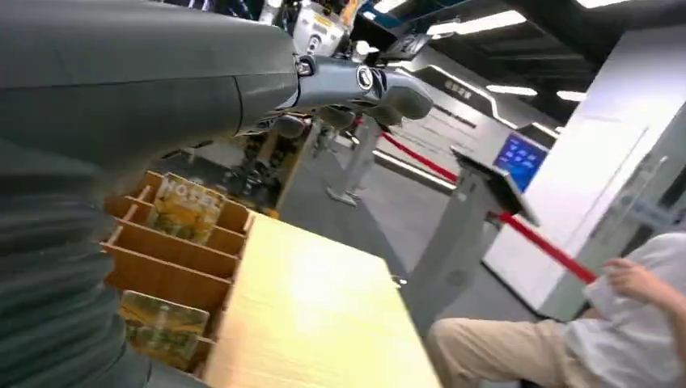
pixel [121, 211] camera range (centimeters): 29.8
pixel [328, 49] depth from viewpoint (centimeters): 203.6
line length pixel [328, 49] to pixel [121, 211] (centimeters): 194.5
